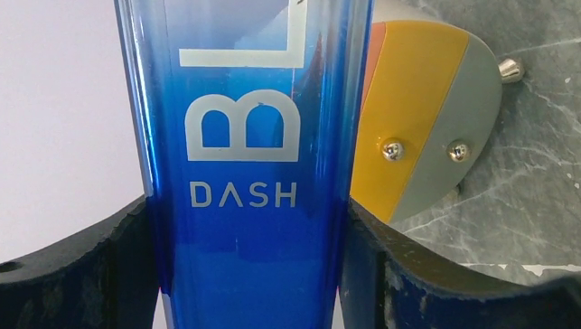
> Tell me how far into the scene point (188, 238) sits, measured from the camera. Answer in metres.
0.113 m
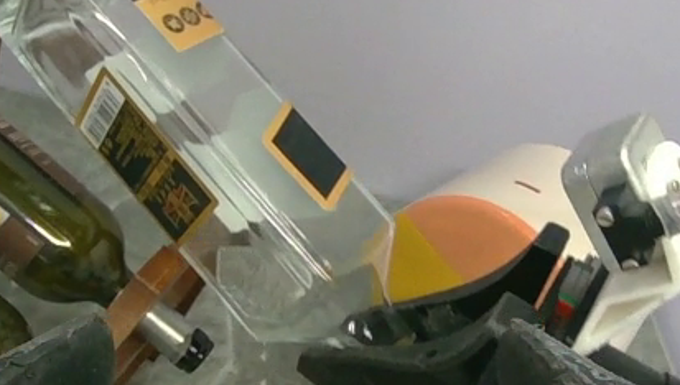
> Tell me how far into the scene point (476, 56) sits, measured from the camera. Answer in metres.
0.745 m
